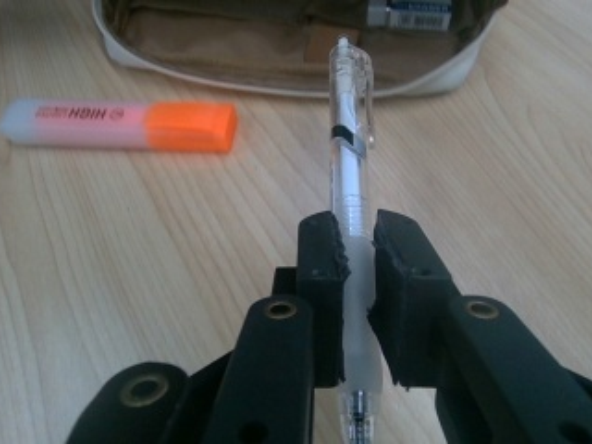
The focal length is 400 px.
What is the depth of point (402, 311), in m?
0.073
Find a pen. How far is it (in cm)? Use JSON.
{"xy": [350, 63], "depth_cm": 12.0}
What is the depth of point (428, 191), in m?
0.174
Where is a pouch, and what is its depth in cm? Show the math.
Location: (245, 45)
Opposite edges: (106, 48), (478, 48)
Size in the image = 478 − 106 = 372 px
Actual size ≈ 19.0 cm
Depth = focal length × actual size ÷ size in the image = 400 × 19.0 ÷ 372 = 20.4 cm
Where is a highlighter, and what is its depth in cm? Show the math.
Location: (163, 124)
Opposite edges: (1, 120), (235, 128)
Size in the image = √((235 − 1)² + (128 − 120)²) = 234 px
Actual size ≈ 12.0 cm
Depth = focal length × actual size ÷ size in the image = 400 × 12.0 ÷ 234 = 20.5 cm
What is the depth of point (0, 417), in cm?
14.6
